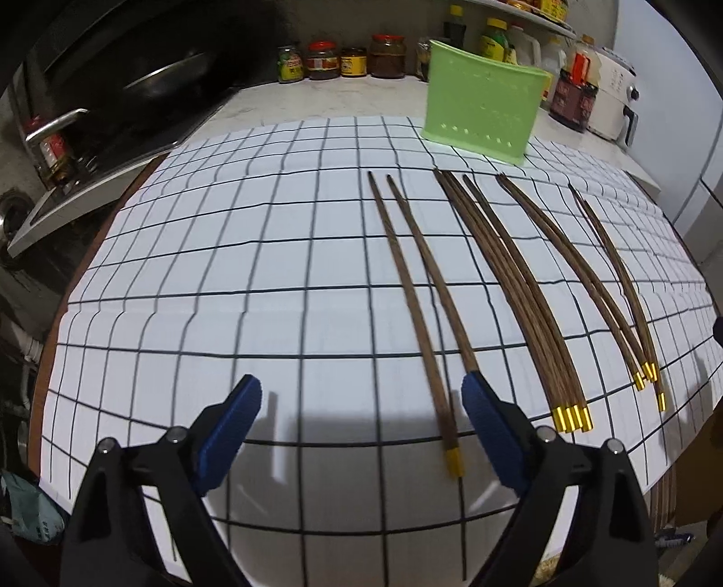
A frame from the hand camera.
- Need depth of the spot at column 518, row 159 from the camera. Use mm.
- 278 millimetres
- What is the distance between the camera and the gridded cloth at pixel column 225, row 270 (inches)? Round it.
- 7 inches
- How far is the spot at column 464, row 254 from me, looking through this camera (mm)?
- 193 millimetres
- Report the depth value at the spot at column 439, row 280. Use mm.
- 177 millimetres
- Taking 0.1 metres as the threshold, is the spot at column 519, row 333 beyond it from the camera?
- Yes
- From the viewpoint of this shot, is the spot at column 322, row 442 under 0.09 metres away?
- No
